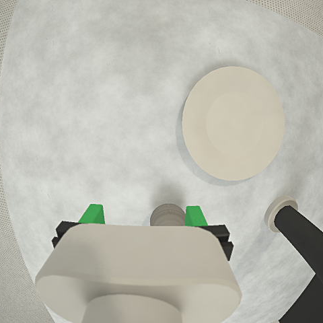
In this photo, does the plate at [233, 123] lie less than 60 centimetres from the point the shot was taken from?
yes
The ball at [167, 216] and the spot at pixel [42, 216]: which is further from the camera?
the spot at pixel [42, 216]
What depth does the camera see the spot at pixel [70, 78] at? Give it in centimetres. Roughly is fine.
28 centimetres
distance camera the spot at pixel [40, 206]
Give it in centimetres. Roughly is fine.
34 centimetres
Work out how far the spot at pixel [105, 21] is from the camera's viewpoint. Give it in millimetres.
259 millimetres
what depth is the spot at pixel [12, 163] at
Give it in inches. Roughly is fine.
12 inches
